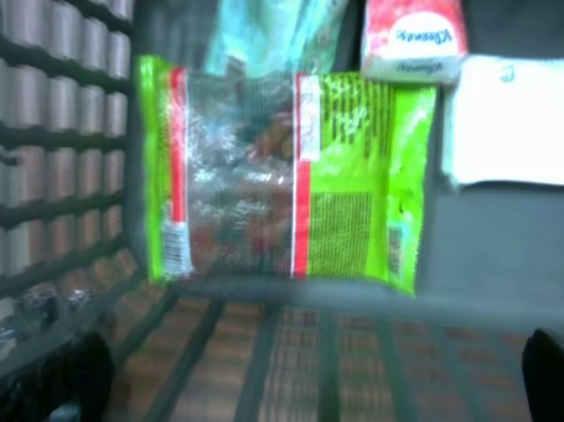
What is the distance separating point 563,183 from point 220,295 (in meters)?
0.243

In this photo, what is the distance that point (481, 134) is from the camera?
0.246 meters

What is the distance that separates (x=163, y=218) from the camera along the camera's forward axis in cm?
26.2

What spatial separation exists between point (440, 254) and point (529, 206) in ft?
0.229

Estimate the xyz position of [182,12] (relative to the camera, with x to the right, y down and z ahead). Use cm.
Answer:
(-6.4, -12.9, 26.8)

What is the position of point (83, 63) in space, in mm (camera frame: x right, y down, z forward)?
(-103, -77, 219)

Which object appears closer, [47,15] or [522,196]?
[47,15]

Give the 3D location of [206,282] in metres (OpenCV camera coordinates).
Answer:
(-0.050, 0.048, 0.277)

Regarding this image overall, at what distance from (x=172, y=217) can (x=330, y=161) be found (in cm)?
10.4

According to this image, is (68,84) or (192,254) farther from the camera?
(192,254)

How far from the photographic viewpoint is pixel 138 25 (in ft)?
0.846

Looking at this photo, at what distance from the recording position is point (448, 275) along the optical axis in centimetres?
27.1

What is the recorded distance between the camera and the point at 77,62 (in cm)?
21.4

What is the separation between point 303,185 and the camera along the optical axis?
0.250 m

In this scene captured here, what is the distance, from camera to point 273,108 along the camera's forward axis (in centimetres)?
24.0

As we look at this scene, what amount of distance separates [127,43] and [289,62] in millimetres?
99

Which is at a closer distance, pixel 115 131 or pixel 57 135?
pixel 57 135

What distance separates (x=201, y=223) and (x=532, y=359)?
203 mm

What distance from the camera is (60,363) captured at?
0.268ft

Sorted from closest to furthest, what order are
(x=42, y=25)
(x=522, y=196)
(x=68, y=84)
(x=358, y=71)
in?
(x=42, y=25) < (x=68, y=84) < (x=358, y=71) < (x=522, y=196)

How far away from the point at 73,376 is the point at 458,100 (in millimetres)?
245

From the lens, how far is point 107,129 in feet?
0.804

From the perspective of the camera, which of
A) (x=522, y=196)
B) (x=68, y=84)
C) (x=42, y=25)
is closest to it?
(x=42, y=25)
